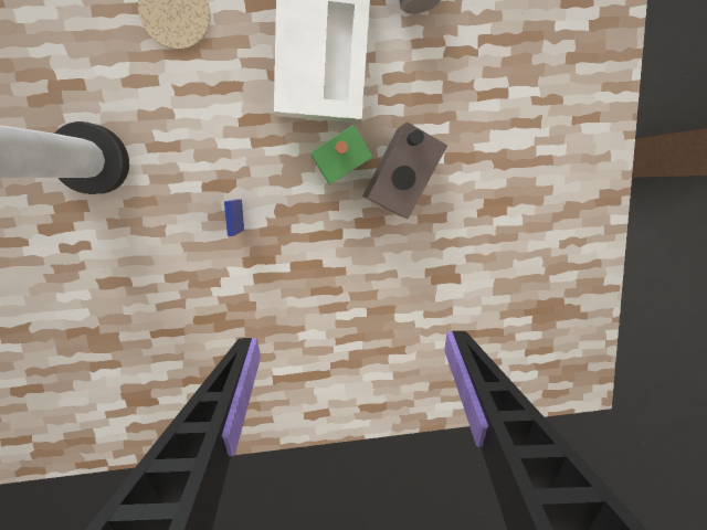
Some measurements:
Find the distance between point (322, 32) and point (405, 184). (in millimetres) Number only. 213
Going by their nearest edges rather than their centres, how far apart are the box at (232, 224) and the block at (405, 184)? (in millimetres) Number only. 170
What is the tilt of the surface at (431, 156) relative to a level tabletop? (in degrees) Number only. 0
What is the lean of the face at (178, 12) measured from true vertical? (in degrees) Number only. 90
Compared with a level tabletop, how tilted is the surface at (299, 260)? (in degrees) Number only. 0
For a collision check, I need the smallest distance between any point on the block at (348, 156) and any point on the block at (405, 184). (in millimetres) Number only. 18
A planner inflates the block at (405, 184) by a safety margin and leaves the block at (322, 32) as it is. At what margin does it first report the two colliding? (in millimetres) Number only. 50
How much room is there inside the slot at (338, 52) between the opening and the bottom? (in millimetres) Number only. 17
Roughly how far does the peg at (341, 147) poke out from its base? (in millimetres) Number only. 12
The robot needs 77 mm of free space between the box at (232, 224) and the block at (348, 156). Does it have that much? yes
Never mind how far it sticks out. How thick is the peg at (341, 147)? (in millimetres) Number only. 14
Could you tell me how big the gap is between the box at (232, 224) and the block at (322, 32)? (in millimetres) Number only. 122
